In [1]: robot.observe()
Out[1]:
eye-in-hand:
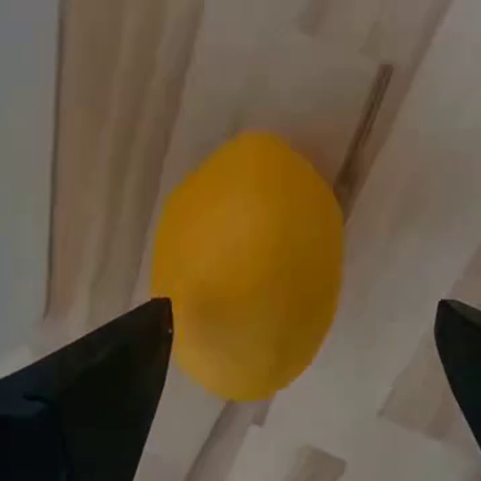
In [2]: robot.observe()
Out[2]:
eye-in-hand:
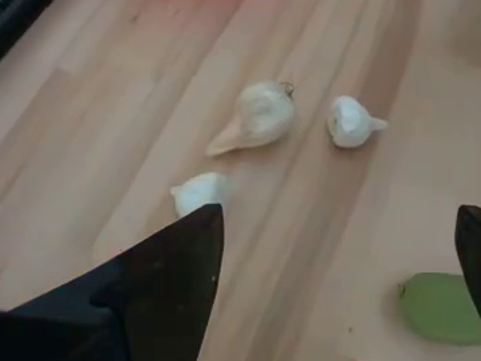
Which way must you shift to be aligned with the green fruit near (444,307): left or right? right
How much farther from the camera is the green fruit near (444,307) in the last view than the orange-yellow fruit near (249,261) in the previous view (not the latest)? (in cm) 12.2 cm
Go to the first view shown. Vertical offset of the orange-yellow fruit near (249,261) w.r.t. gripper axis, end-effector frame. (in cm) 1.2 cm up
